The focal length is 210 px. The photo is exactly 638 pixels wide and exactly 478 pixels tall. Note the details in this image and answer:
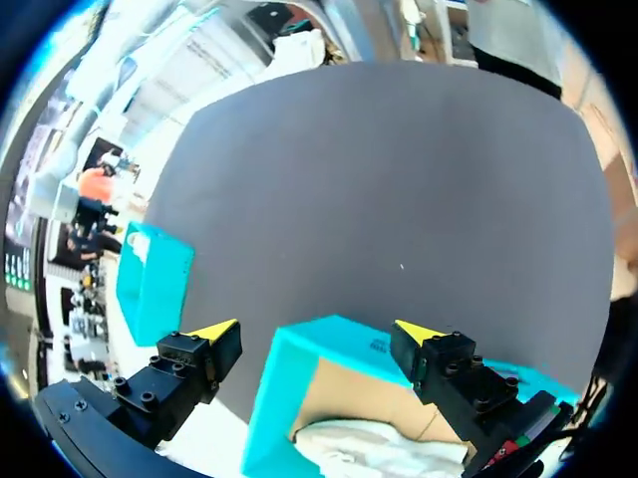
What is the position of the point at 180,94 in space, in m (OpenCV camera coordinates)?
(-3.108, -3.436, 3.137)

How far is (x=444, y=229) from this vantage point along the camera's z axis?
0.266 metres

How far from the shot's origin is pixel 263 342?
35.1 centimetres

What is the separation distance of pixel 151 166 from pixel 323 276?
5.188 meters

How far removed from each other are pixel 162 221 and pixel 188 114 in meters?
4.231

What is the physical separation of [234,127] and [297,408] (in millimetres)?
757

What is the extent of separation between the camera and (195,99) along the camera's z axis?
11.042ft

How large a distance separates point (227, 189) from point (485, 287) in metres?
0.575

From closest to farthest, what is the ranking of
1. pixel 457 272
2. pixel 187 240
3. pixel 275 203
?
pixel 457 272 < pixel 275 203 < pixel 187 240

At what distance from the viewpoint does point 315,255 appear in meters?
0.346

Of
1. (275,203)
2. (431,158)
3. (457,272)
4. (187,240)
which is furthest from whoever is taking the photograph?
(187,240)

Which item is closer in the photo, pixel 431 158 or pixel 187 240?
pixel 431 158

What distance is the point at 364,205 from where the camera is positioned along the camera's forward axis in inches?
12.94

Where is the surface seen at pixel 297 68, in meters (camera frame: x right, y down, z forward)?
(-0.152, -1.389, 1.231)

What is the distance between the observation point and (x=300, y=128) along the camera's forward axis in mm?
436

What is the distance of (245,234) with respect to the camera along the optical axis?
42.7cm

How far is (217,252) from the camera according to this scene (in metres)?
0.455

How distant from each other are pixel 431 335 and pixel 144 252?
0.717m

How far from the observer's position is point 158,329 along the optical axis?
412 millimetres

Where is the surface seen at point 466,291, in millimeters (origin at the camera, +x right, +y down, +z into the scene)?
(206, 65, 234)

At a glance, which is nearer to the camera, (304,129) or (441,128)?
(441,128)

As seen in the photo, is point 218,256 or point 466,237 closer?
point 466,237

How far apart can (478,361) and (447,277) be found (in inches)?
9.00
